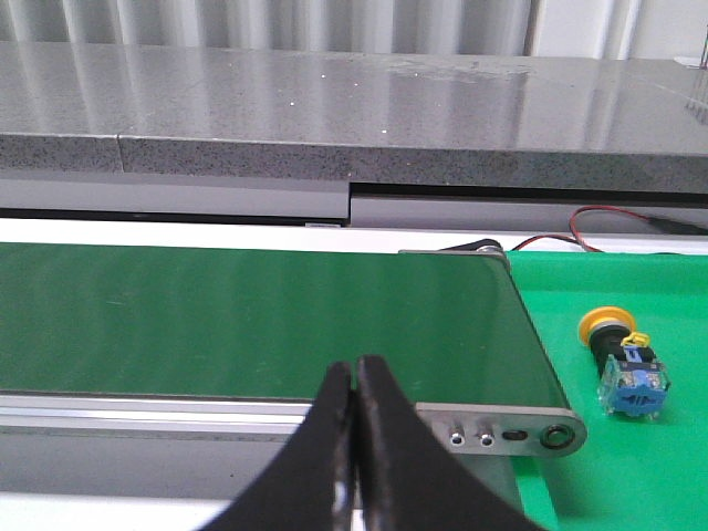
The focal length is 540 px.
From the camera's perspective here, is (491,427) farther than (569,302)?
No

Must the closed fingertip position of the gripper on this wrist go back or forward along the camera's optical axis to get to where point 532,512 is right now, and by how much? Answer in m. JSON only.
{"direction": "forward", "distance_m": 0.136}

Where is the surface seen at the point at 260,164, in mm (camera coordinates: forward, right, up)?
(535, -88, 87)

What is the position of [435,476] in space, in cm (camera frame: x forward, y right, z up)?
(7.1, 1.1, -2.9)

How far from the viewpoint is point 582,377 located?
0.37 m

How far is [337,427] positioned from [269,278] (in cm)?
27.7

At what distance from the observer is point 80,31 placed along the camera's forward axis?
101.7 cm

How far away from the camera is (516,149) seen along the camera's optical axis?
524 mm

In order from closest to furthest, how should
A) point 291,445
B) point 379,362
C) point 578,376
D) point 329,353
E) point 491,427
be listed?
point 291,445 < point 379,362 < point 491,427 < point 329,353 < point 578,376

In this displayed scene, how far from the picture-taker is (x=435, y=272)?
0.37 metres

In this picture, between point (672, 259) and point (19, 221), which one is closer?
point (672, 259)

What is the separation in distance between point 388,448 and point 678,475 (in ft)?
0.99

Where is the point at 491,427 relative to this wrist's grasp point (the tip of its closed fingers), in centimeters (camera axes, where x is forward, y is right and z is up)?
(13.8, 6.3, -4.9)

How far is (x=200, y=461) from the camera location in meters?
0.28

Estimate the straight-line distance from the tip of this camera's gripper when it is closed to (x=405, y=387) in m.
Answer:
0.16

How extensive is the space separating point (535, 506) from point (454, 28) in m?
0.91

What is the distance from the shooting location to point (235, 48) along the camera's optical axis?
101.4cm

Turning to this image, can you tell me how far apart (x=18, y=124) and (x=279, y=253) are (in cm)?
35.8

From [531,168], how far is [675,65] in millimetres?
623

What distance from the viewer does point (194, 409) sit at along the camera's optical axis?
26.1 cm

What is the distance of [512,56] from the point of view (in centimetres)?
99.0

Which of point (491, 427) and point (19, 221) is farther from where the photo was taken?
point (19, 221)

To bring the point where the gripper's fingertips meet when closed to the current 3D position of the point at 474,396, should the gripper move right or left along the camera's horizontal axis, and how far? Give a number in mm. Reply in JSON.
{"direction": "right", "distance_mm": 56}

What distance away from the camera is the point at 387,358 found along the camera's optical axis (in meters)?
0.29

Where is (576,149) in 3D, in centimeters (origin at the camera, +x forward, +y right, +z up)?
(52.4, 21.6, 9.8)

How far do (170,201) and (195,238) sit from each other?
0.169 feet

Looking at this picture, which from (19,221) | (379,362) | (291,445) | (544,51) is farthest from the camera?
(544,51)
